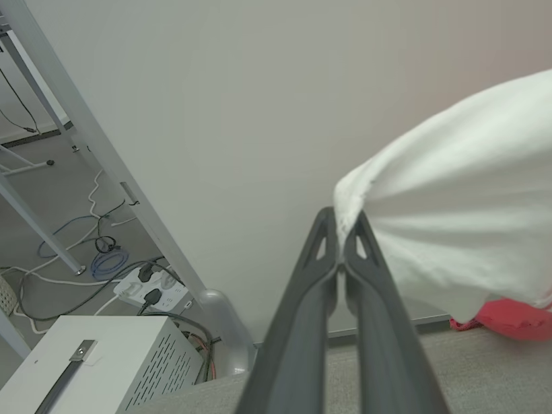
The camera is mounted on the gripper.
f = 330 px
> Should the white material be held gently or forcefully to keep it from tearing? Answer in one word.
Gently
> Which is at a greater distance from the camera, the white metal box at (100,361) or the power strip at (142,289)?
The power strip
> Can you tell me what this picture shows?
A dark two-fingered gripper pinches a piece of white cloth in front of a pale panel, with a white vented box, cables and something red nearby.
> From the viewpoint of this shot, is the surface at (328,181) under 0.3 metres away? Answer yes or no.
No
> Does the surface at (249,164) appear deeper in the image than the plain pale wall at (234,65)? Answer yes or no.
Yes
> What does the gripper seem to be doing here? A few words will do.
Picking up white cloth
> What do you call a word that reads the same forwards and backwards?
A palindrome
